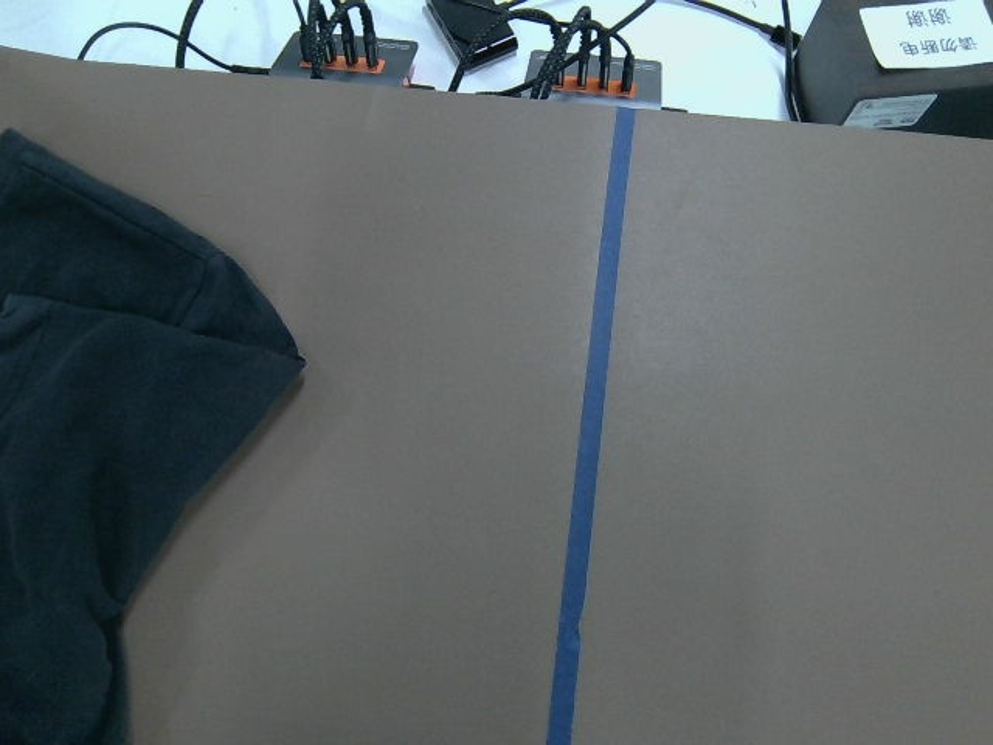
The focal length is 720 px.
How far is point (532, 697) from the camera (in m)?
0.299
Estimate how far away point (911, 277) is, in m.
0.356
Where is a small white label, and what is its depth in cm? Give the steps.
Location: (905, 109)
Opposite edges: (847, 116), (927, 109)
Size in pixels = √((927 − 847)² + (116 − 109)²) = 80 px
Actual size ≈ 5.1 cm
Depth = focal length × actual size / size in pixels = 720 × 5.1 / 80 = 45.9 cm
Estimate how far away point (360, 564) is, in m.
0.319
